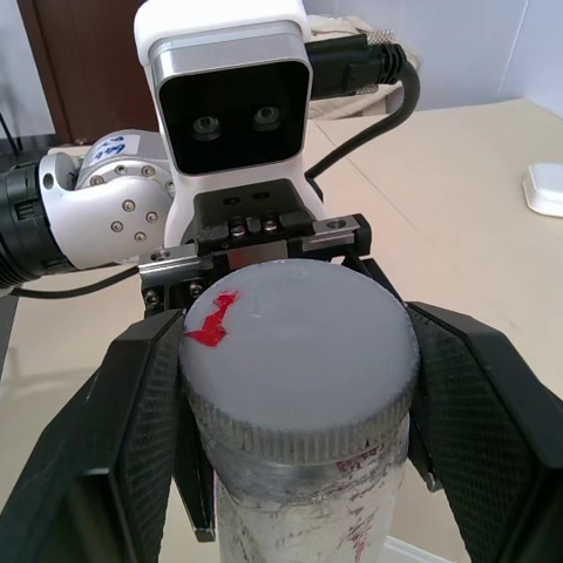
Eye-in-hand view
- need width of the grey lid near (296, 353)
Tell me briefly.
- I'd put it at 4.5 cm.
- What's the depth of the grey lid near (296, 353) in this frame? Tell me briefly.
- That's 8.8 cm.
